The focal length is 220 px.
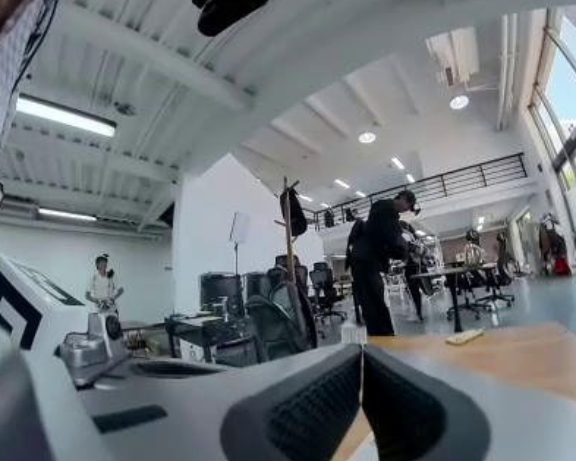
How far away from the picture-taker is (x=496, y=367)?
36.2 centimetres

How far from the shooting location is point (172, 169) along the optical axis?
3429mm

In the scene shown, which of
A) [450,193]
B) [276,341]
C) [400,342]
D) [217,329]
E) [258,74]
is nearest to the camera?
[400,342]

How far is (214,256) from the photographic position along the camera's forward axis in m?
3.557

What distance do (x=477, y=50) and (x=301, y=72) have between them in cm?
427.7

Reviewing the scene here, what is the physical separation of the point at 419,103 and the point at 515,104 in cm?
248.8

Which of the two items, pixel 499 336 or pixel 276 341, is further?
pixel 276 341

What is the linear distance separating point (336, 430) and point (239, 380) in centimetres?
4.9

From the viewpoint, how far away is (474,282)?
2133 mm

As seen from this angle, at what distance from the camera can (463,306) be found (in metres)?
2.332

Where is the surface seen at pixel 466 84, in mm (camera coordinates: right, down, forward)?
(3925, -3632, 3521)

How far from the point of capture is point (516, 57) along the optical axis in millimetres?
2104

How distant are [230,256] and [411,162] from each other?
536.8 centimetres

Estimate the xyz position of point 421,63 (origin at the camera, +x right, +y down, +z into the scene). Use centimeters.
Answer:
(250.7, -360.1, 341.3)

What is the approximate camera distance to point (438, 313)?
2.732 meters

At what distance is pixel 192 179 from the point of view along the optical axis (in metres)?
3.436

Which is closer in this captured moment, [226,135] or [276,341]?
[276,341]

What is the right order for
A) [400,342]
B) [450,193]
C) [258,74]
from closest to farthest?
[400,342], [258,74], [450,193]

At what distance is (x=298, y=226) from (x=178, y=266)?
2.344 m

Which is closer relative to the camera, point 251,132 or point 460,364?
point 460,364

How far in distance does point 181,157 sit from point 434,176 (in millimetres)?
5898

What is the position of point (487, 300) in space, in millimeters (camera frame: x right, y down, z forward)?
(2740, 1021, 2182)

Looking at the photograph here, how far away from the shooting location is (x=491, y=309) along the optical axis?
80.60 inches
